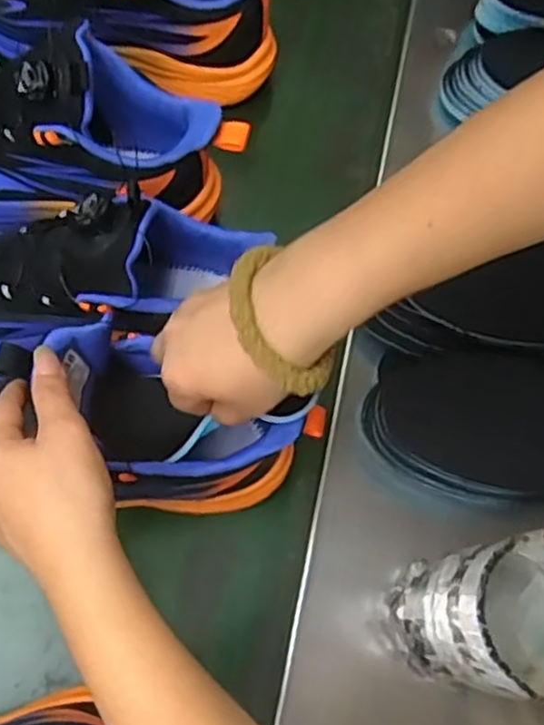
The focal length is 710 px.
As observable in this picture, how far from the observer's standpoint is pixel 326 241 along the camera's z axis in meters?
0.309

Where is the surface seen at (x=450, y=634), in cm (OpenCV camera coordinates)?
(9.2, 14.6, 38.5)

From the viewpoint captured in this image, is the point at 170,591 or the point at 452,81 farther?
the point at 452,81

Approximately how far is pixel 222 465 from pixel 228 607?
4.79 inches

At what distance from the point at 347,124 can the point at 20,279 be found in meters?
0.334

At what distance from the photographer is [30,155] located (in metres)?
0.476

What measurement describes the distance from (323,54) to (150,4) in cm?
20.2

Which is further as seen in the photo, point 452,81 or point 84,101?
point 452,81

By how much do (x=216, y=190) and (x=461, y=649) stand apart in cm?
34.6

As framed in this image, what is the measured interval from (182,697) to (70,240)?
268mm

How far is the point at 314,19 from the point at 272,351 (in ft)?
1.542

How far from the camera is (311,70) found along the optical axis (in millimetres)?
664

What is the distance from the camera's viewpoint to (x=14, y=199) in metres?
0.509

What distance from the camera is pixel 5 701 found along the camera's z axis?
0.421 metres

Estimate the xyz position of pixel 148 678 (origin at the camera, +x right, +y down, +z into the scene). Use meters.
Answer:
(-0.047, 0.120, 0.258)

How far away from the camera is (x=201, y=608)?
0.467 metres

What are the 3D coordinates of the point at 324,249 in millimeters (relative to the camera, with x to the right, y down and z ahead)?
(20, -46, 308)

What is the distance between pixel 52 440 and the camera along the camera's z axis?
0.310 metres

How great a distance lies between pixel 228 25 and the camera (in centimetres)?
54.5

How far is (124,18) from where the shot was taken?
0.533 meters
